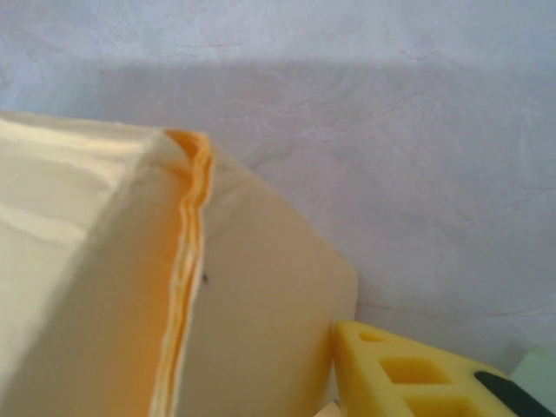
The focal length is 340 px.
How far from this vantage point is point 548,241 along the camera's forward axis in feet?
0.355

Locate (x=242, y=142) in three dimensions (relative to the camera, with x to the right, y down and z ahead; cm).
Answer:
(-1.5, -3.2, 16.6)

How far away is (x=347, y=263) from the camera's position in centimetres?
12.5

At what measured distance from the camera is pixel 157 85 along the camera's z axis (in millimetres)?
203

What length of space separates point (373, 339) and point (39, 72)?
1.002 ft

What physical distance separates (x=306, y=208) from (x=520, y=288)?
0.079 meters

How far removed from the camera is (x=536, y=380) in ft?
0.317

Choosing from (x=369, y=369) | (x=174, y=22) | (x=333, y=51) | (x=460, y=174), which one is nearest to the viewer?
(x=369, y=369)

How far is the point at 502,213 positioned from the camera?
116 millimetres

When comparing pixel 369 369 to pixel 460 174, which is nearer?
pixel 369 369

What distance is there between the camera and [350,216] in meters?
0.135

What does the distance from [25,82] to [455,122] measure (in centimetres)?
30.3

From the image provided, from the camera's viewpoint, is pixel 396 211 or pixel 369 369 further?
pixel 396 211

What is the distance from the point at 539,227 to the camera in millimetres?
110

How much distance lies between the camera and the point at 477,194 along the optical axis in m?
0.120

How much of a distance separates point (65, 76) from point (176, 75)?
0.106m

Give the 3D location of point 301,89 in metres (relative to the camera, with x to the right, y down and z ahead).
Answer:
(0.013, -0.058, 0.163)
